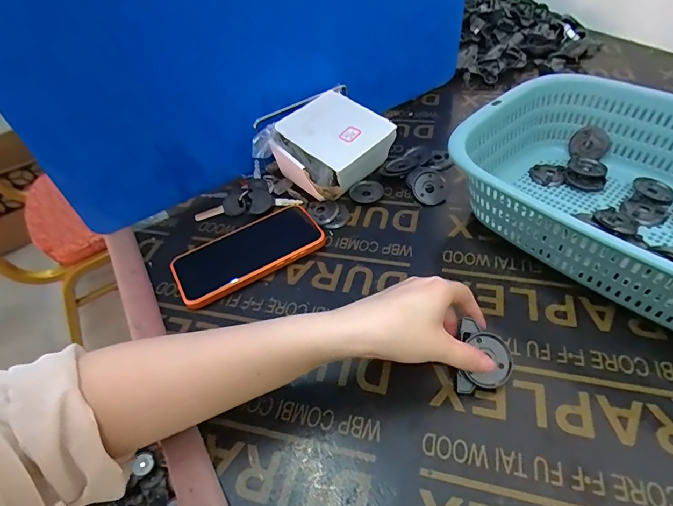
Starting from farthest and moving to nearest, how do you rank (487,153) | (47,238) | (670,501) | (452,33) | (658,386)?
(47,238) → (452,33) → (487,153) → (658,386) → (670,501)

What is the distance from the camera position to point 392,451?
30.7 cm

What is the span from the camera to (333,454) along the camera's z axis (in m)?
0.309

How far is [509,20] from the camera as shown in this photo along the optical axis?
724 mm

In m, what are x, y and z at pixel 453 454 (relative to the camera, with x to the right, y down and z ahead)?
(0.088, 0.151, 0.301)

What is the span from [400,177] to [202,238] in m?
0.262

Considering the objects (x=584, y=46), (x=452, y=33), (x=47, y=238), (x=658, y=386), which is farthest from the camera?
(x=47, y=238)

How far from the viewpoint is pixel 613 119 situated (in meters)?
0.473

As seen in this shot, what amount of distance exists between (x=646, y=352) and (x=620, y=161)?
0.246 m

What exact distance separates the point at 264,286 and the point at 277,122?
214 millimetres

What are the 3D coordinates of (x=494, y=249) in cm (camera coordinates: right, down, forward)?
(17.1, -0.4, 43.5)

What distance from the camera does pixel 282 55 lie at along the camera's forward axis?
46.8 centimetres

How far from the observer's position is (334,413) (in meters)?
0.331

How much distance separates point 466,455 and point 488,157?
0.324 meters

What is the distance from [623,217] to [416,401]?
297 millimetres

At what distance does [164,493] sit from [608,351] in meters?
0.786

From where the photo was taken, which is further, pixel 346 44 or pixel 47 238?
pixel 47 238

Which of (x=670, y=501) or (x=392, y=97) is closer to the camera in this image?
(x=670, y=501)

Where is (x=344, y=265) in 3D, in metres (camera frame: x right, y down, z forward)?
(0.009, 0.013, 0.439)

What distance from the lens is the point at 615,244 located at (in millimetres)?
327

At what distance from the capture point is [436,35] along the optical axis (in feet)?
2.000

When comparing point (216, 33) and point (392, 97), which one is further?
point (392, 97)

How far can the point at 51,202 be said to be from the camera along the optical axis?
3.452ft
